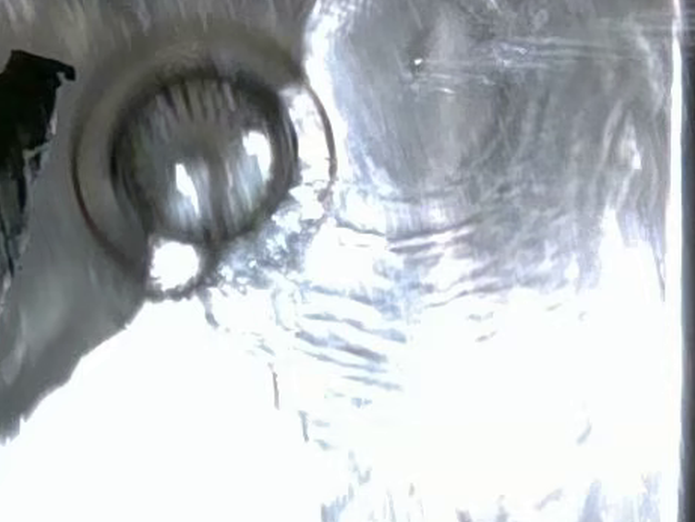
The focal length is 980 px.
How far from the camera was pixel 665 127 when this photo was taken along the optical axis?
478mm

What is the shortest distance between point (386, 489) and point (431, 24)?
21.1 cm

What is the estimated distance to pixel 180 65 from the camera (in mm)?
421

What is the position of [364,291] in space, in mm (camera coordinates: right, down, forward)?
(7, 14, 452)

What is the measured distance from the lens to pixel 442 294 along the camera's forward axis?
18.11 inches

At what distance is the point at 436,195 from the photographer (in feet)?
1.493

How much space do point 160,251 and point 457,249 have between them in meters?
0.135

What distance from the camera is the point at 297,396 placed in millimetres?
449

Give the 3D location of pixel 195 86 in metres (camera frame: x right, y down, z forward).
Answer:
(-0.066, -0.075, 0.424)

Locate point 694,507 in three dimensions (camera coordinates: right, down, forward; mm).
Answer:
(160, 114, 482)

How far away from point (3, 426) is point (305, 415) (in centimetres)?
13.1

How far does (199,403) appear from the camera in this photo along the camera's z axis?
0.439m

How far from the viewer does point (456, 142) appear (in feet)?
1.492

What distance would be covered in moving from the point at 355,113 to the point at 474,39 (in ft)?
0.214

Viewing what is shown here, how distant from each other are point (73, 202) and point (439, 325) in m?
0.173

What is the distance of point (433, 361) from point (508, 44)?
0.149m

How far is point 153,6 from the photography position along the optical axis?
1.354ft

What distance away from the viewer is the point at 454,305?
0.462m
